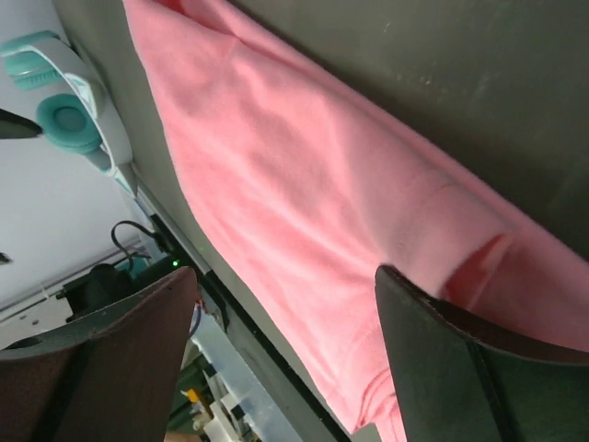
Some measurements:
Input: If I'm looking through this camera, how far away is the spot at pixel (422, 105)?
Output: 10.2 cm.
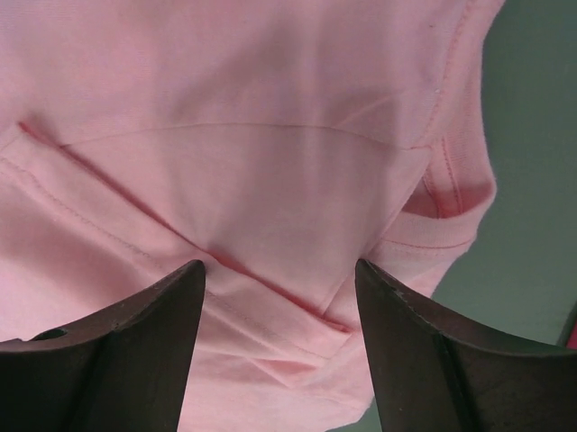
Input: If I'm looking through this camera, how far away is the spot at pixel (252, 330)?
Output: 16.7 cm.
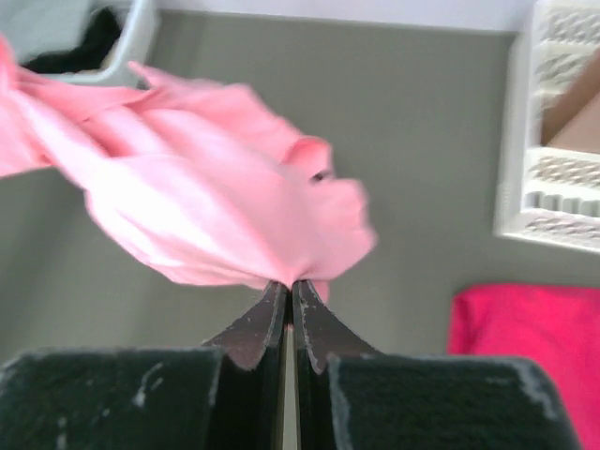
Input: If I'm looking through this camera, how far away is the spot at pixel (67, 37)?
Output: 61.4 cm.
